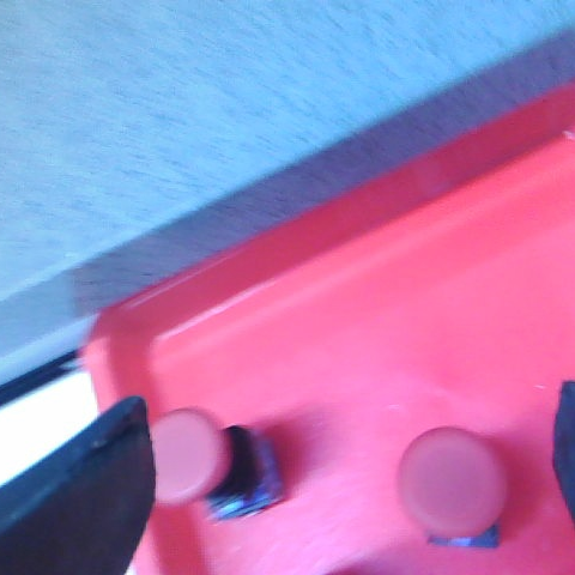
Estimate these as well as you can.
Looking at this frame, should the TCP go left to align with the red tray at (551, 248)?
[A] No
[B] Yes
A
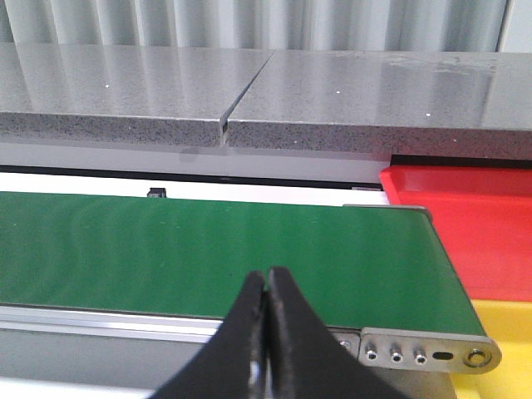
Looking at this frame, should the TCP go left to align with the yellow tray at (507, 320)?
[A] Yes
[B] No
B
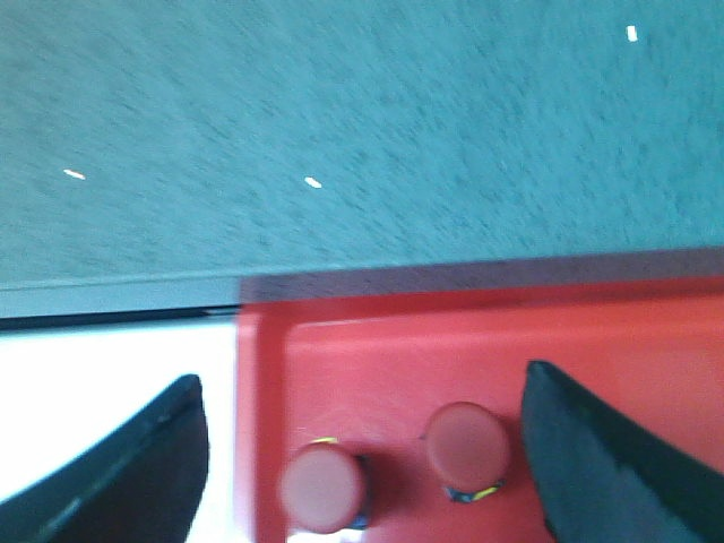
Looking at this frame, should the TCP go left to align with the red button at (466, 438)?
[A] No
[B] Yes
A
